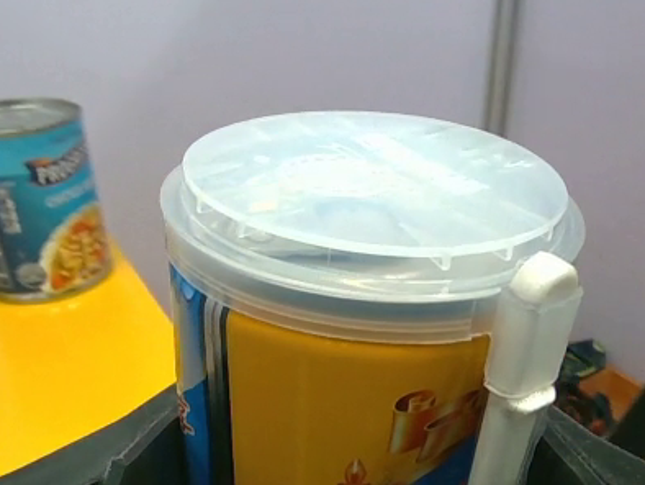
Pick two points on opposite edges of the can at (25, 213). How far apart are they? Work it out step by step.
Physical size ~ 13.4 cm
Edge pixels: (1, 100), (45, 300)
Size in pixels = sqrt((45 - 1)**2 + (300 - 100)**2) = 205 px
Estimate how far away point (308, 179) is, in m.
0.10
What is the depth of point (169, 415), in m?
0.11
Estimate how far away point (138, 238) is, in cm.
71.9
